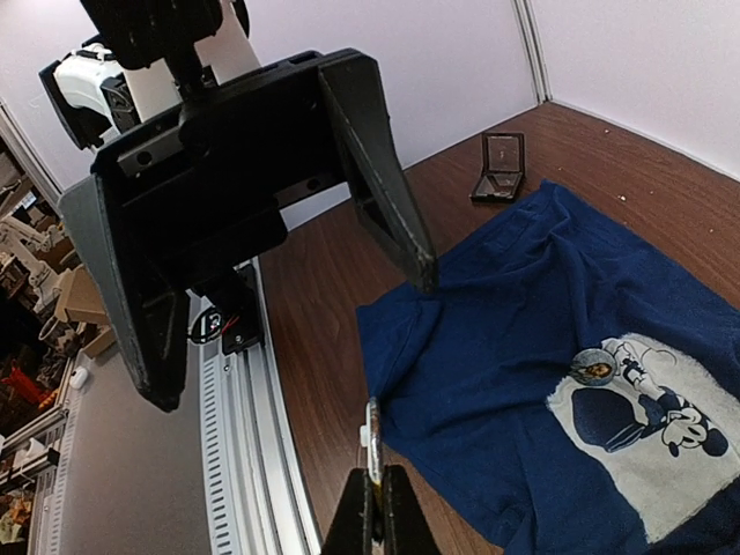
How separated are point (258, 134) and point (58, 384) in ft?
9.711

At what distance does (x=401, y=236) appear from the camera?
3.86 inches

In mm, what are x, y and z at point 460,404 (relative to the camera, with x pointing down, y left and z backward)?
(121, -79, -348)

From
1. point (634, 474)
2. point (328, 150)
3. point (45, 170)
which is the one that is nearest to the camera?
point (328, 150)

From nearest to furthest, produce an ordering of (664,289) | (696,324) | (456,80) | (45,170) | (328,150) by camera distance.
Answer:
1. (328,150)
2. (696,324)
3. (664,289)
4. (45,170)
5. (456,80)

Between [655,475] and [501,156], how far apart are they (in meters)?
0.509

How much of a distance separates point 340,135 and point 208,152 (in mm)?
46

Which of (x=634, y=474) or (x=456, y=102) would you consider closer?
(x=634, y=474)

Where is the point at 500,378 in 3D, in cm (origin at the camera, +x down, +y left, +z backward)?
(9.8, -11.7, -34.9)

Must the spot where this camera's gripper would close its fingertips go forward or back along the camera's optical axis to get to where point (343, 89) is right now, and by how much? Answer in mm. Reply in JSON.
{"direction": "forward", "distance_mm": 21}

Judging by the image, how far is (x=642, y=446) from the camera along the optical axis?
254 millimetres

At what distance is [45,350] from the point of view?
93.95 inches

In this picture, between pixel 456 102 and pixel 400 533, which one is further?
pixel 456 102

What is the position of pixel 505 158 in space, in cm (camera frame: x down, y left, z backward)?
(-18.6, -21.0, -59.3)

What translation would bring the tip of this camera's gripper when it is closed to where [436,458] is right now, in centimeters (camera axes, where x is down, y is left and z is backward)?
(11.0, -5.2, -23.0)

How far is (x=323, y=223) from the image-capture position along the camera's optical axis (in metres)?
0.707

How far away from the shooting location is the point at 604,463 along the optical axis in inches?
10.07

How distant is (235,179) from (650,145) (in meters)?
0.675

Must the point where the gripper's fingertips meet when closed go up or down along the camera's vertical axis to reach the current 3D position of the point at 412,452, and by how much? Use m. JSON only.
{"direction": "down", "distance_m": 0.109}

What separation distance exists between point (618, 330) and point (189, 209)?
38.1cm

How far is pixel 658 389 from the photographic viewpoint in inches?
10.34

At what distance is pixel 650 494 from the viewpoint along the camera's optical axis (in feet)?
0.732

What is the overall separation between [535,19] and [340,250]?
2.132 ft

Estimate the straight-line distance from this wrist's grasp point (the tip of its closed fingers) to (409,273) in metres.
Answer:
0.056

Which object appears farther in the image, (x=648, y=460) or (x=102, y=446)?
(x=102, y=446)

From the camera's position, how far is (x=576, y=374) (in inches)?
12.68

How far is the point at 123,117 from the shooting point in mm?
216
